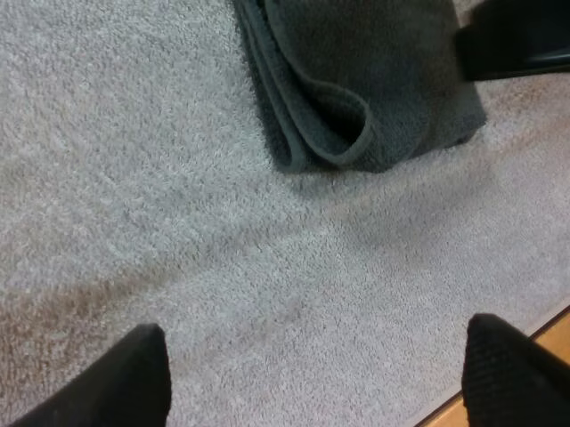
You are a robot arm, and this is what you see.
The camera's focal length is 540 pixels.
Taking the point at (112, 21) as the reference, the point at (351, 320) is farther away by 52 mm.
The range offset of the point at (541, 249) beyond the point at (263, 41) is 122 mm.
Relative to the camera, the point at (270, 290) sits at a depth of 291 mm.
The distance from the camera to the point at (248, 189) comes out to 289 mm.
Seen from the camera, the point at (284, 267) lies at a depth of 296 mm.
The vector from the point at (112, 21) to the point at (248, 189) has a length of 104 mm.
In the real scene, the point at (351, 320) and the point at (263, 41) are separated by 163 mm, point to point.
